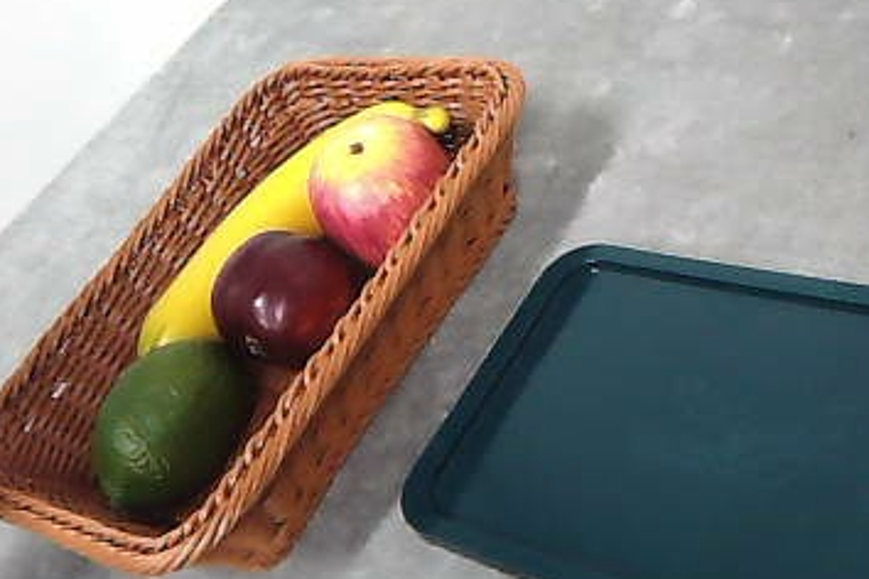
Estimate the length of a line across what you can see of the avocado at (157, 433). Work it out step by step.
Actual span ≈ 8.0 cm
Opposite edges: (98, 479), (241, 368)
Span in pixels = √((241 − 98)² + (479 − 368)²) = 181 px
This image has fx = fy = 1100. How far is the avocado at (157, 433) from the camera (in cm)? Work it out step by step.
Depth = focal length × actual span ÷ span in pixels = 1100 × 8.0 ÷ 181 = 48.6 cm
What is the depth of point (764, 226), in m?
0.50
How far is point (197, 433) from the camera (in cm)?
49.5
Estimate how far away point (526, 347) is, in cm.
51.0
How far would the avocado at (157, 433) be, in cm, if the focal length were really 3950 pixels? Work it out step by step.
Depth = focal length × actual span ÷ span in pixels = 3950 × 8.0 ÷ 181 = 174.6 cm
